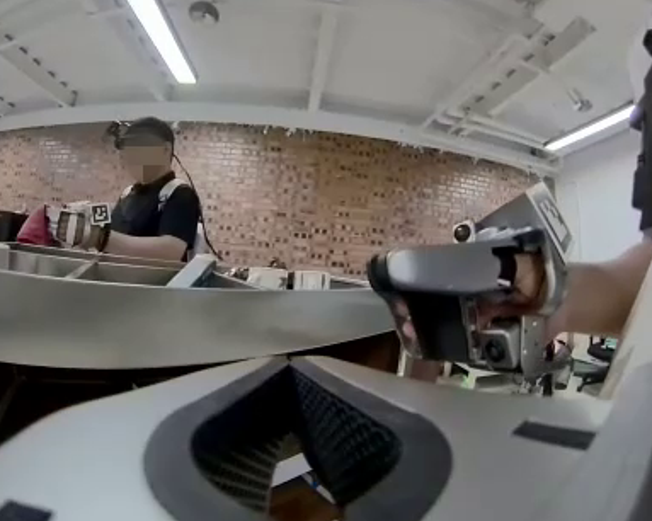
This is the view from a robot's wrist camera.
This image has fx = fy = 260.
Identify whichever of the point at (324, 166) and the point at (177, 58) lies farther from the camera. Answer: the point at (324, 166)
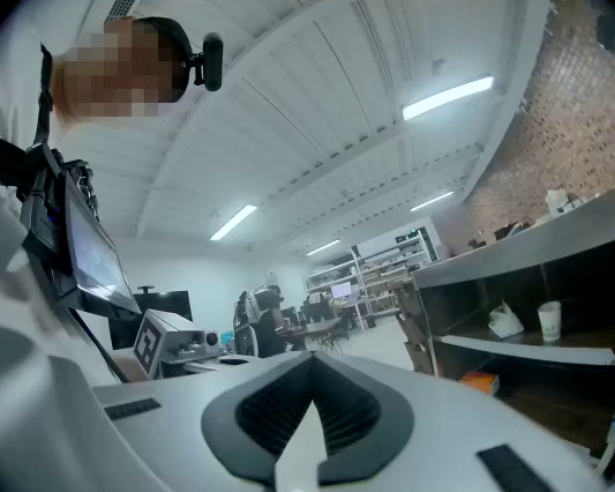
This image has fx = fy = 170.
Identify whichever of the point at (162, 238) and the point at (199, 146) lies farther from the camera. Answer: the point at (162, 238)
